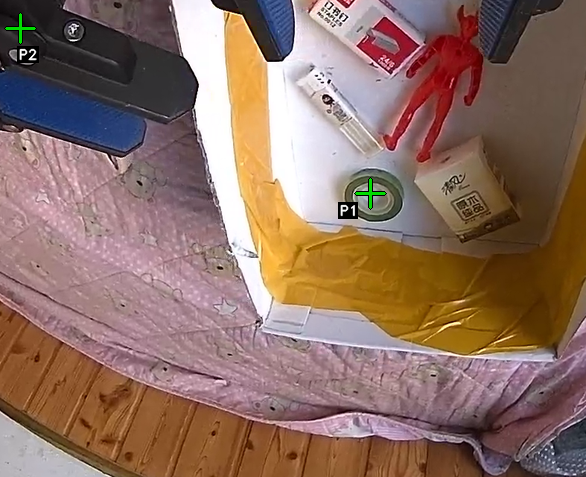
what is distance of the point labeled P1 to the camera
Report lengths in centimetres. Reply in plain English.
The point labeled P1 sits about 37.1 centimeters away.
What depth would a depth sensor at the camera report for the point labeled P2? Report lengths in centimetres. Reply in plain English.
The camera is 8.0 centimeters from the point labeled P2.
